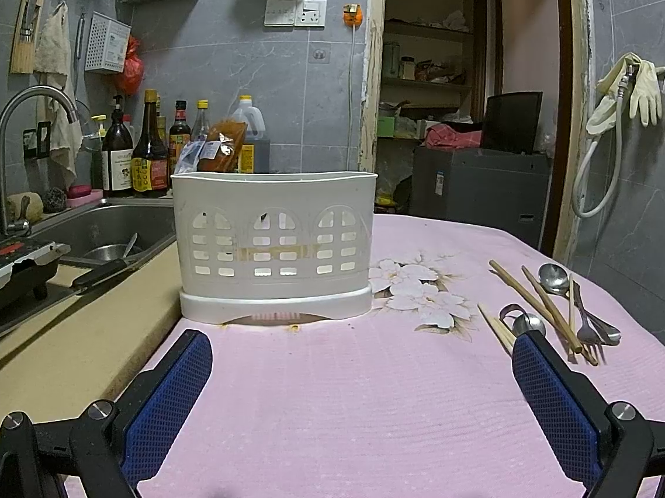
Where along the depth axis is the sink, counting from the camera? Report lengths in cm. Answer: 68.6
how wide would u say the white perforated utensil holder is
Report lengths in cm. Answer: 12.3
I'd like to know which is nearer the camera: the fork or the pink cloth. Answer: pink cloth
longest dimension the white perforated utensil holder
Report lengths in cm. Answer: 17.4
